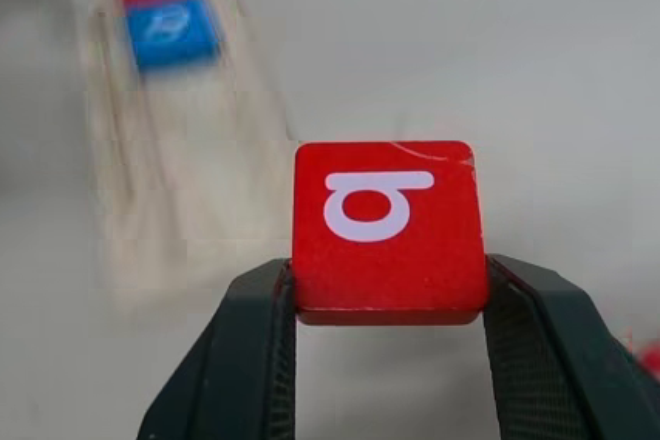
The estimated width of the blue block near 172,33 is 3.2 cm.
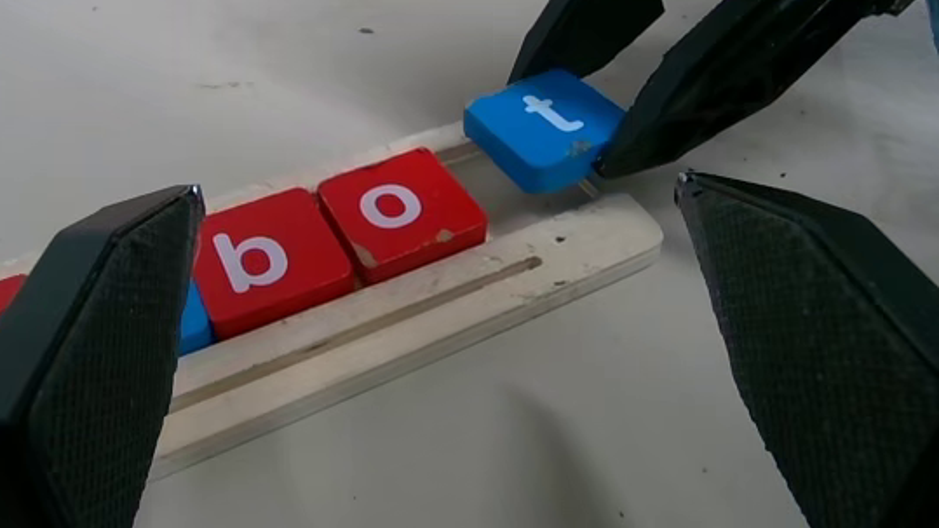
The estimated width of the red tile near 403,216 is 3.3 cm.
